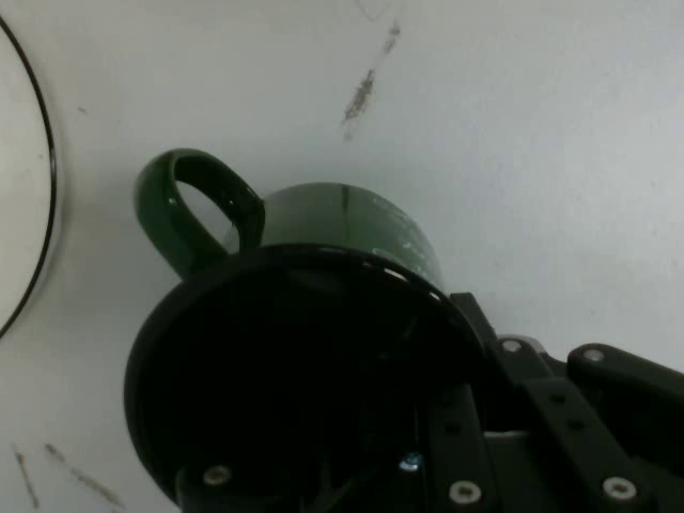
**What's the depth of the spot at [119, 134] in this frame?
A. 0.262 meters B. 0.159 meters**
A. 0.262 meters

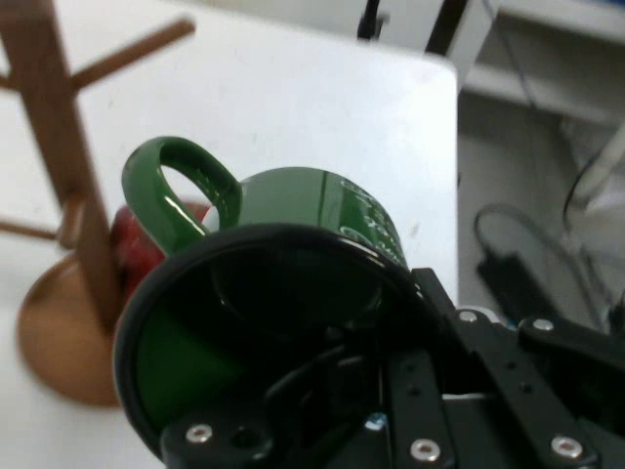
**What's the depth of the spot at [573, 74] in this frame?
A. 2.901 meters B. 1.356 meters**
B. 1.356 meters

